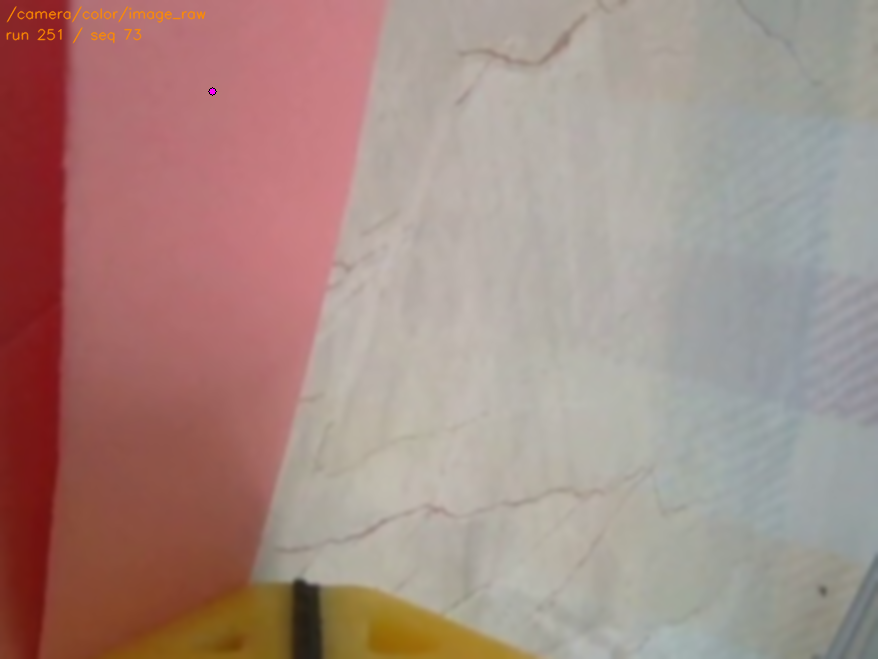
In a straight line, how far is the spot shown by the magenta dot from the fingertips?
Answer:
51 mm
